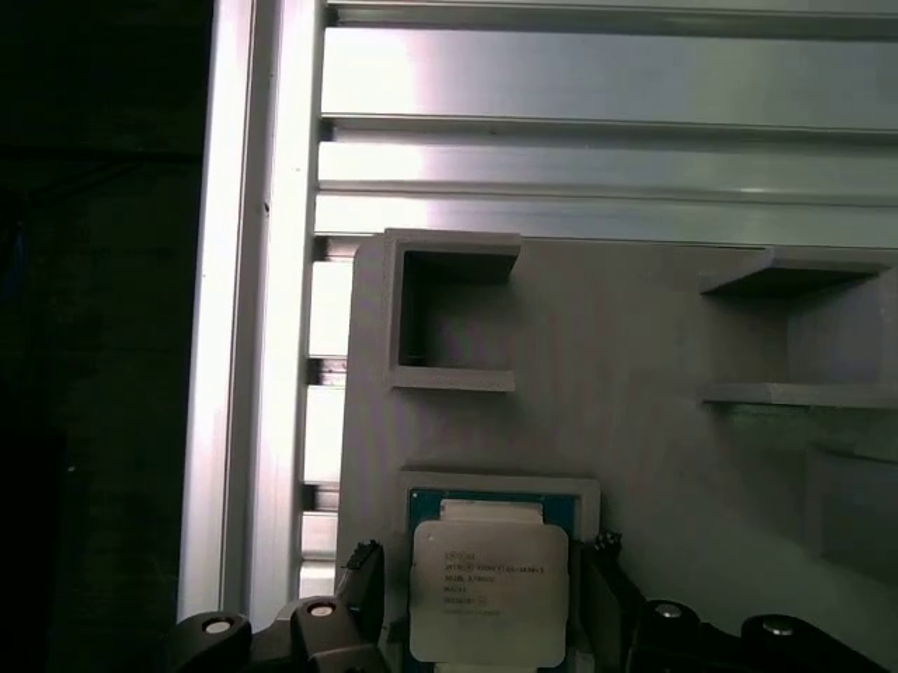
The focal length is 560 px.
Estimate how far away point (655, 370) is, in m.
0.172
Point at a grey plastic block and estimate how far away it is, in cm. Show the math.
Position in the image: (435, 267)
Opposite edges: (446, 388), (452, 232)
Size in the image = √((452 − 446)² + (388 − 232)²) = 156 px
Real size ≈ 3.9 cm
Depth = focal length × real size ÷ size in the image = 560 × 3.9 ÷ 156 = 14.0 cm
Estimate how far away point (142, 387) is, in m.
1.019
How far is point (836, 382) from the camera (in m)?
0.152
